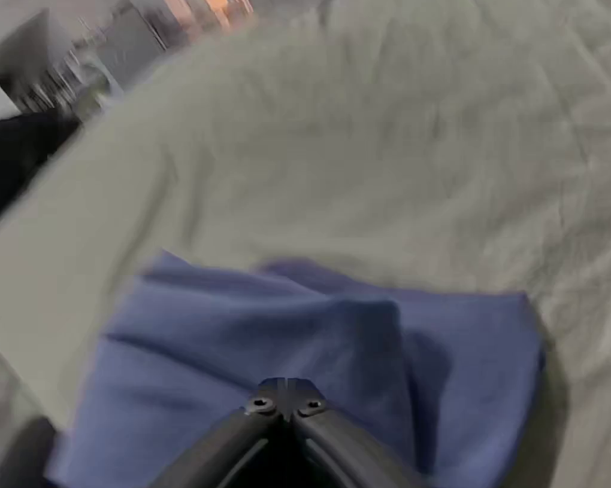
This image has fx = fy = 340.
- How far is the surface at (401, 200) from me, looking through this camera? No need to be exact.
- Maybe 9 inches.
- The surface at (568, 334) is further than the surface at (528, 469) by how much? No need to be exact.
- Around 1 inch, I think.
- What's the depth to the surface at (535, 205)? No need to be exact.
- Around 7 inches.
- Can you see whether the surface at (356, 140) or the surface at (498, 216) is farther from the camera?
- The surface at (356, 140) is further away.
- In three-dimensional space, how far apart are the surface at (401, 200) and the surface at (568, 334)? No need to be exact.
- 6 inches
